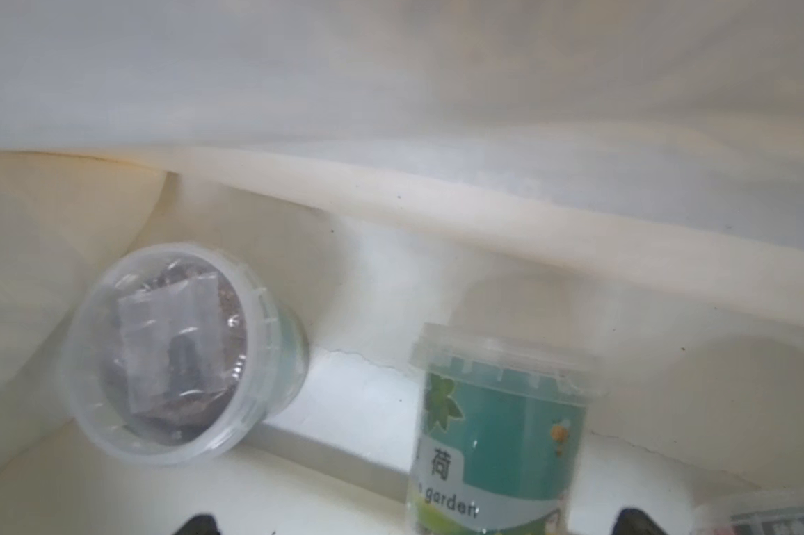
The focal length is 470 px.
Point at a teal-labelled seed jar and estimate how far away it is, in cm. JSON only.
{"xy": [508, 394], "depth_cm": 15.3}
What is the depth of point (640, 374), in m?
0.202
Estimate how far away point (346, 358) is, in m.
0.211
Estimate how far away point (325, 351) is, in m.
0.213
